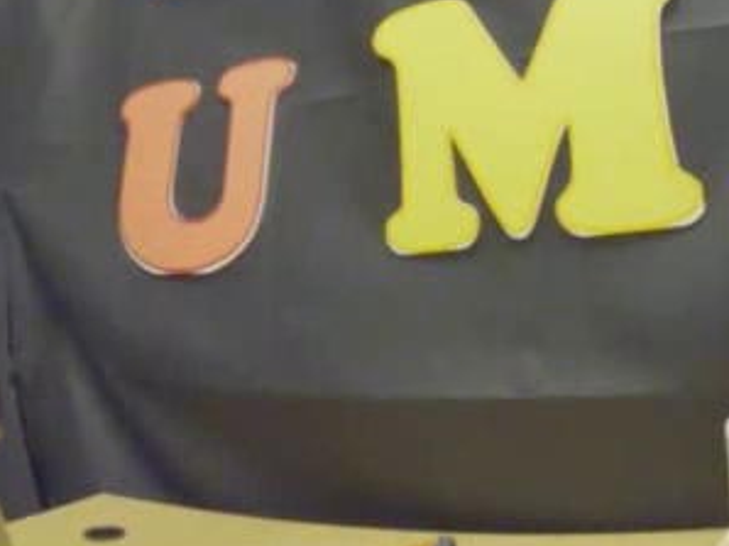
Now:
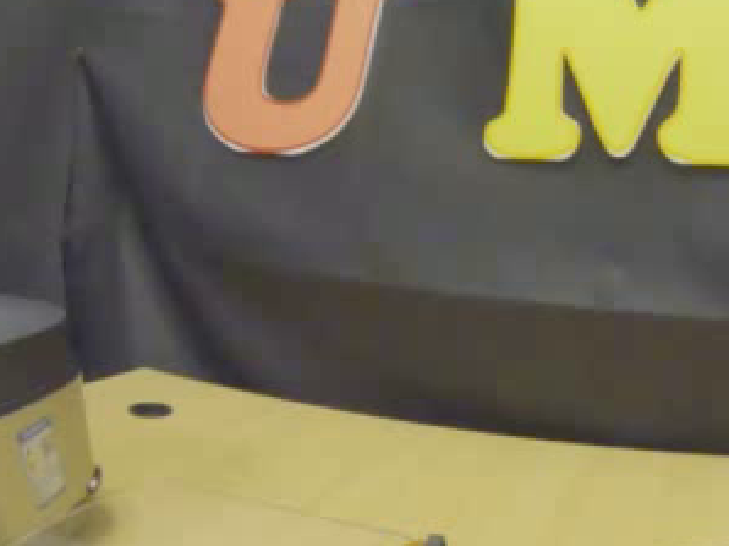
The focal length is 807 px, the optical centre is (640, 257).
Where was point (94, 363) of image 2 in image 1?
[53, 493]
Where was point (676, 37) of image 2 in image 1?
[560, 104]
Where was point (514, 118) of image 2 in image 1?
[413, 211]
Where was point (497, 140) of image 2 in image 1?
[399, 236]
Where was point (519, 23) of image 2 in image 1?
[405, 111]
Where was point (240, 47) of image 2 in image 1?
[148, 168]
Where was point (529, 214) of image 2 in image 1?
[442, 307]
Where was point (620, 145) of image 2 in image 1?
[520, 225]
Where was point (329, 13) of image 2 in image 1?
[225, 124]
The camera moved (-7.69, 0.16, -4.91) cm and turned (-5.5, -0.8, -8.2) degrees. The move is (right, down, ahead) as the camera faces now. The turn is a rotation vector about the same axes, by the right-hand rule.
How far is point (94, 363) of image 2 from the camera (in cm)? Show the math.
In image 1: (53, 493)
Lens distortion: too large to triangulate
Depth by eye ~ 106.2 cm
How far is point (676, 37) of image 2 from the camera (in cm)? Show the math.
In image 1: (560, 104)
Lens distortion: too large to triangulate
Depth by eye ~ 84.5 cm
